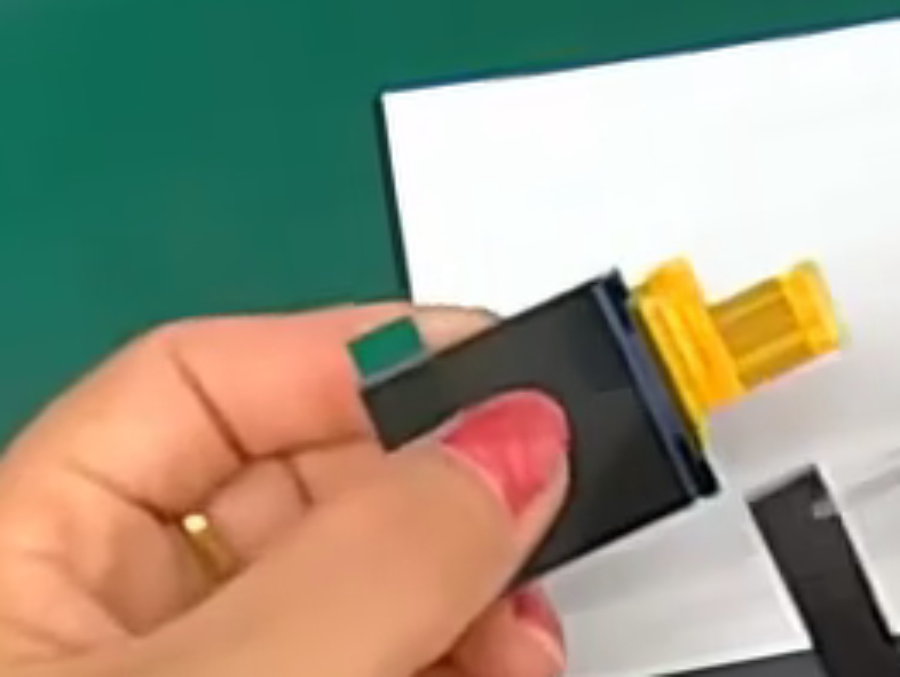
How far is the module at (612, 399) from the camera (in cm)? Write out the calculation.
Endpoints: (385, 446), (824, 281)
True size ≈ 5.2 cm
Size in the image = √((824 − 385)² + (446 − 281)²) = 469 px
Focal length ≈ 2030 px
Depth = focal length × true size / size in the image = 2030 × 5.2 / 469 = 22.5 cm
